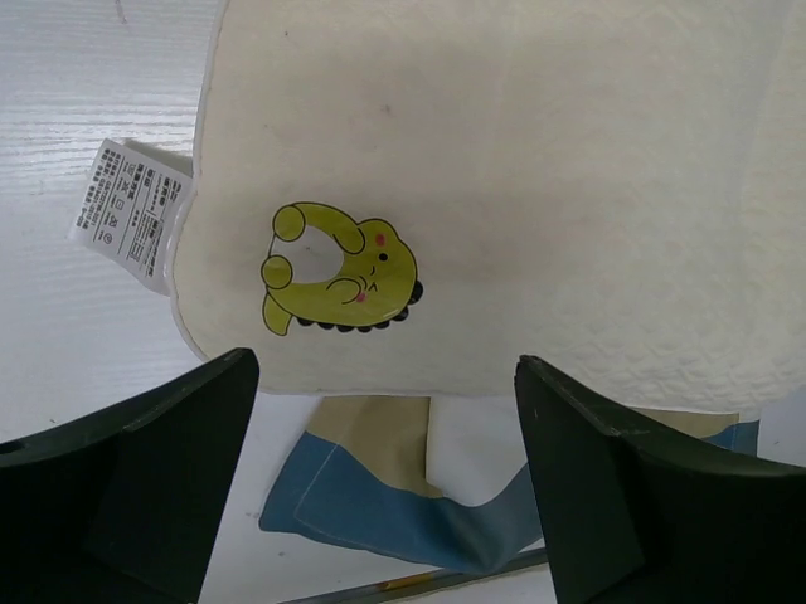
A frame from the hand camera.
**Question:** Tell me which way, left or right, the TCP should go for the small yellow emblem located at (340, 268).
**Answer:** Left

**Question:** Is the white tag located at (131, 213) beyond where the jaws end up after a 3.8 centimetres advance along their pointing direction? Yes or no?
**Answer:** Yes

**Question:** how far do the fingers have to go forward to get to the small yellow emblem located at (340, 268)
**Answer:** 5.3 centimetres

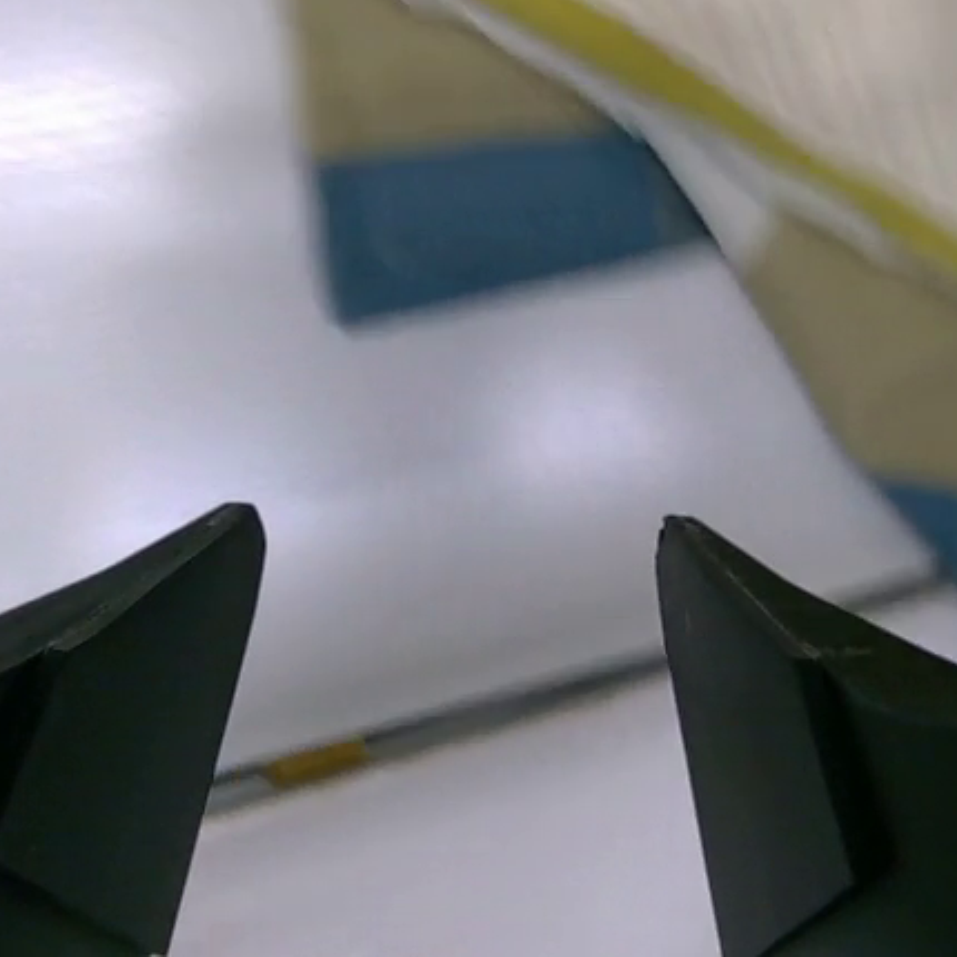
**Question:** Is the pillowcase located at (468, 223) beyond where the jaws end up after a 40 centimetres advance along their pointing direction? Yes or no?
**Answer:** No

